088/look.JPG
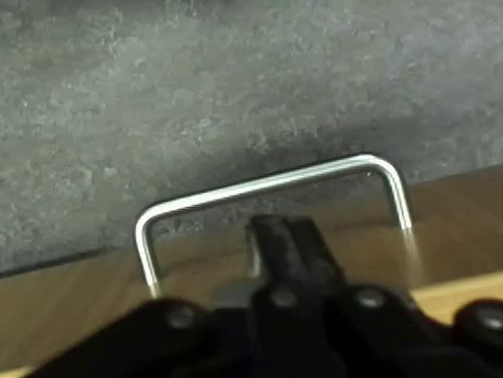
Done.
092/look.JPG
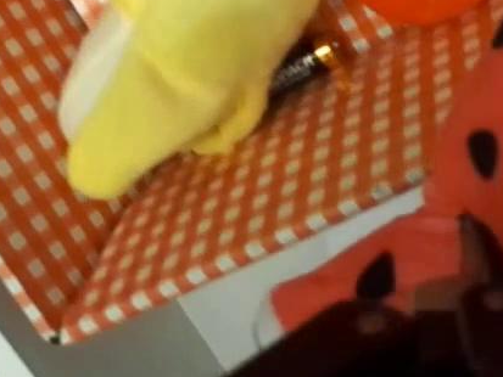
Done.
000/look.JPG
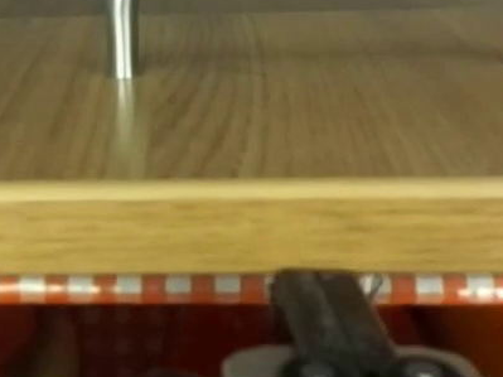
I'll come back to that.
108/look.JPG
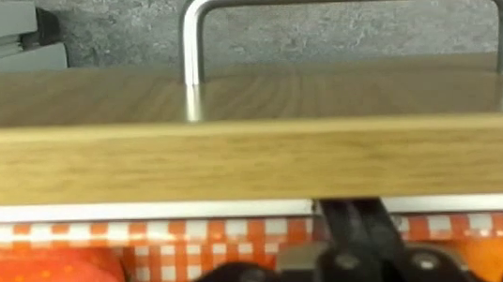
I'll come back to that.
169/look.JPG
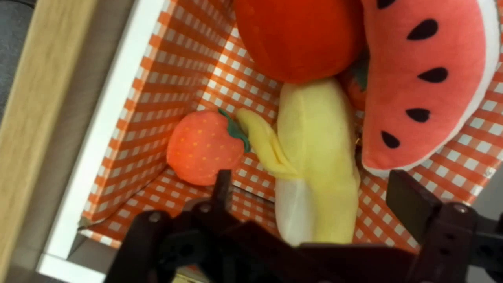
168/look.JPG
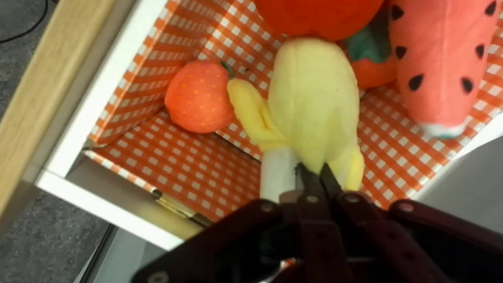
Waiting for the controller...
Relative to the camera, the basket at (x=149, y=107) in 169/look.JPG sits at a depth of 14.4 centimetres.
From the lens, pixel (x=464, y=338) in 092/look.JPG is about 11.5 centimetres away.
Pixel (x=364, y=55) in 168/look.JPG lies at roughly 22.5 centimetres from the camera.
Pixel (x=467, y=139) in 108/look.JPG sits 15.3 centimetres from the camera.
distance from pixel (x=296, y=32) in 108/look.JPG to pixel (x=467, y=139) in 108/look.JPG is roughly 82.9 centimetres
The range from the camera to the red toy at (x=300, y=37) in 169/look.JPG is 15.3 centimetres.
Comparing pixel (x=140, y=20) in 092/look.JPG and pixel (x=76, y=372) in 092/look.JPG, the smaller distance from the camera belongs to pixel (x=140, y=20) in 092/look.JPG.
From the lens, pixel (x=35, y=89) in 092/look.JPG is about 32.0 centimetres away.
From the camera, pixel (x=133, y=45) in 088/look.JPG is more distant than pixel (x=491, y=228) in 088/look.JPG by 77.9 centimetres.
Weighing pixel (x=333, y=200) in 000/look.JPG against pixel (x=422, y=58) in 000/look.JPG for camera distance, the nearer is pixel (x=333, y=200) in 000/look.JPG.
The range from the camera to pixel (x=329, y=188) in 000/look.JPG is 16.9 centimetres.
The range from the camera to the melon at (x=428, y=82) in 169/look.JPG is 13.5 centimetres.
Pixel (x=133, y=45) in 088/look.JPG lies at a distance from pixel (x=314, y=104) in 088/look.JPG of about 26.6 centimetres.
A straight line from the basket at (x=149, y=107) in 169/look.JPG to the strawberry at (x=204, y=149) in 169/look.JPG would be 5.3 centimetres long.
